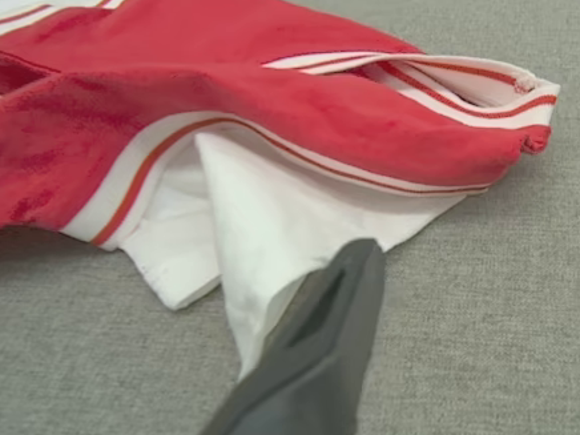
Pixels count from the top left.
> How far is point (246, 56) from where the picture was taken?
A: 10.8 inches
B: 5.8 inches
A
> Find the distance between point (13, 158) and the camera.
A: 41.1 inches
B: 4.3 inches
C: 9.1 inches
D: 19.3 inches
C
> Depth reading at point (12, 366)?
A: 8.6 inches
B: 5.1 inches
A
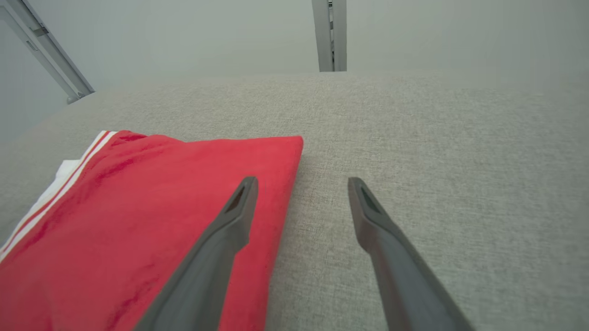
> How far is point (110, 128) from where the picture was taken?
A: 6.0 inches
B: 59.5 inches
C: 27.8 inches
D: 12.9 inches
D
> Find the distance between point (105, 84) and the camera.
A: 99.7 inches
B: 58.6 inches
C: 34.4 inches
C
> Depth reading at point (297, 317)?
A: 1.2 inches
B: 2.3 inches
C: 4.5 inches
C
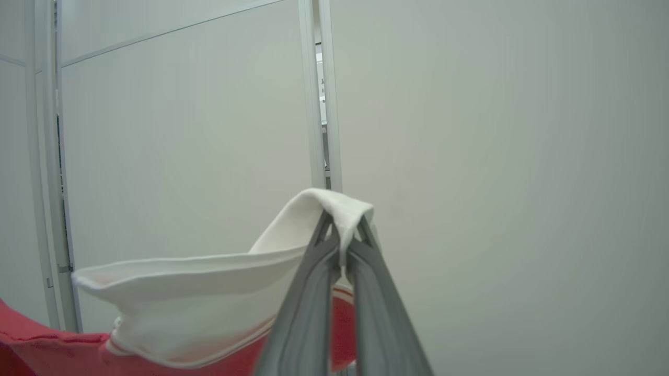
> How far is point (379, 70) from where the picture was taken?
A: 13.4 inches
B: 76.0 inches
C: 23.9 inches
D: 42.7 inches
C
> Find the distance between point (420, 197) and the camera.
A: 14.1 inches
B: 24.7 inches
B
> Depth reading at point (104, 239)?
A: 31.8 inches
B: 45.4 inches
A
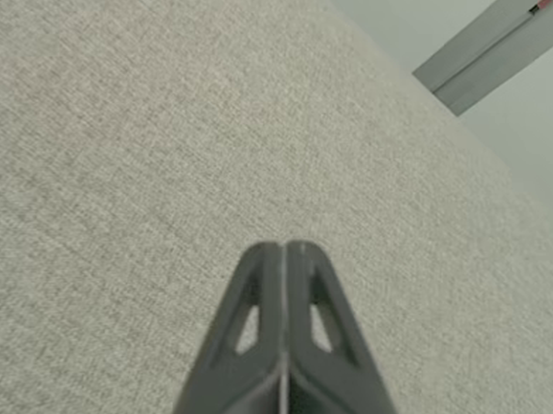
> How far is point (429, 379) from where the picture was taken?
A: 10.1 inches
B: 6.5 inches
A
> Find the distance between point (542, 68) and the camera.
A: 28.1 inches
B: 44.8 inches
C: 17.6 inches
D: 71.5 inches
A
> Depth reading at point (136, 164)?
A: 32.4 inches
B: 8.6 inches
C: 63.1 inches
D: 16.7 inches
B
